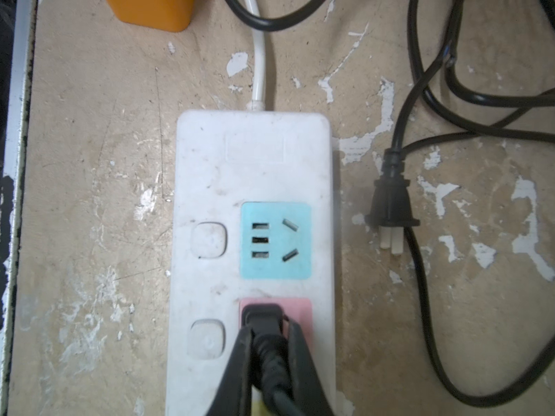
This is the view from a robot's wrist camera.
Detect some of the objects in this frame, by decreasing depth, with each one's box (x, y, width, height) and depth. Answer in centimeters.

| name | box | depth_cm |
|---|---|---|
| black power cable | [391, 0, 72, 152] | 13.3 |
| black power cable | [225, 0, 100, 32] | 11.8 |
| white power strip | [166, 111, 170, 305] | 11.0 |

